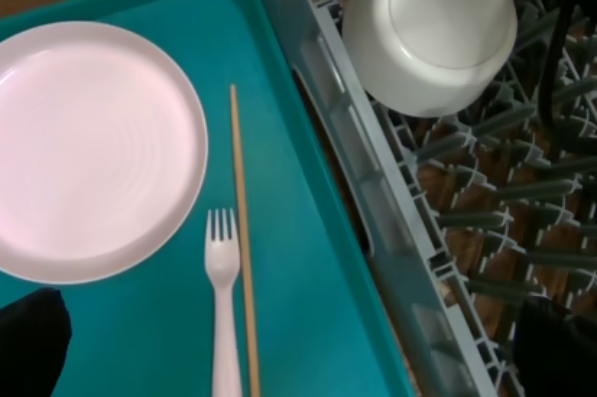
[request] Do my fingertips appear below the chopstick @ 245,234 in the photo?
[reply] Yes.
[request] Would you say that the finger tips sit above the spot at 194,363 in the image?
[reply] Yes.
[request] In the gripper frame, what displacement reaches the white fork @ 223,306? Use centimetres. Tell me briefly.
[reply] Move 4.9 centimetres left, 17.3 centimetres down and 17.7 centimetres forward.
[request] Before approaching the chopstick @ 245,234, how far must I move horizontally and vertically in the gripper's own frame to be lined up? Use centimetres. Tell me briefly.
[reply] Move the gripper 3.5 centimetres left and 13.7 centimetres down.
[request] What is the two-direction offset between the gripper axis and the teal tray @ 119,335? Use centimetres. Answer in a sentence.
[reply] It's 12.1 centimetres left and 18.9 centimetres down in the gripper's frame.
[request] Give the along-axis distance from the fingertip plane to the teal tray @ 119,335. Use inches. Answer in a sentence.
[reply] In the gripper's forward direction, the gap from the tips to the teal tray @ 119,335 measures 6.5 inches.
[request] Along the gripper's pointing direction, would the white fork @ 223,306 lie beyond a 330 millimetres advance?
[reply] no
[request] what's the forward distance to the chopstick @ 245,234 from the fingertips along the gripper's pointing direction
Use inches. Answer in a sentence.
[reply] Along the gripper's pointing direction, the chopstick @ 245,234 lies ahead of the fingertips by 8.3 inches.
